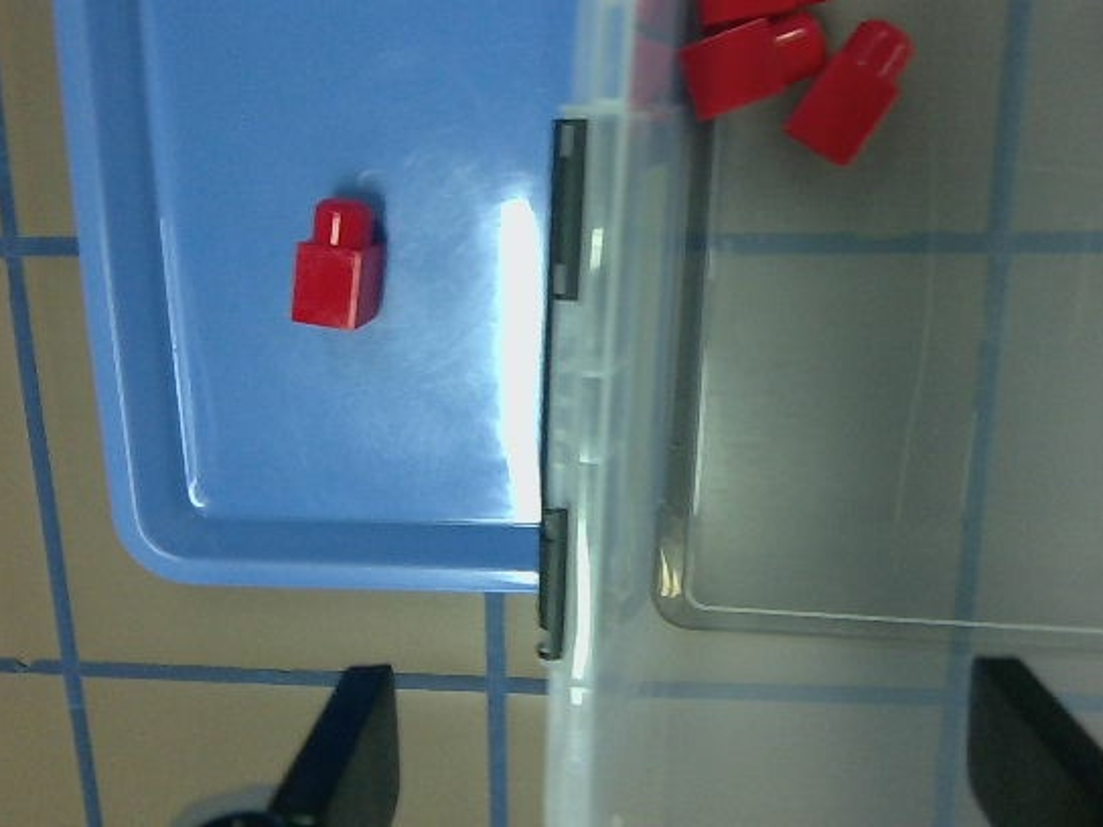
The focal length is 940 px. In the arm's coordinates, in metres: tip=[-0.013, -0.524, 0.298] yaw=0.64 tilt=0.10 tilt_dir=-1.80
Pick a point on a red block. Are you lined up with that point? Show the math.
Red block: pixel (339, 264)
Going straight down, the gripper lands at: (679, 356)
Gap right in the image ≈ -0.153 m
Gap up in the image ≈ 0.049 m
Image right, in the arm's axes = (cos(yaw), sin(yaw)) = (cos(0.64), sin(0.64)) = (0.802, 0.597)
Image up, in the arm's axes = (-sin(yaw), cos(yaw)) = (-0.597, 0.802)
Move = gap right * image right + gap up * image up = -0.153 * (0.802, 0.597) + 0.049 * (-0.597, 0.802) = (-0.152, -0.052) m
New position = tip + move = (-0.013, -0.524) + (-0.152, -0.052) = (-0.165, -0.576) m
Length of the move = sqrt((-0.152)^2 + (-0.052)^2) = 0.161 m
Lined up (within 0.02 m)? 0.161 >= 0.02, so no
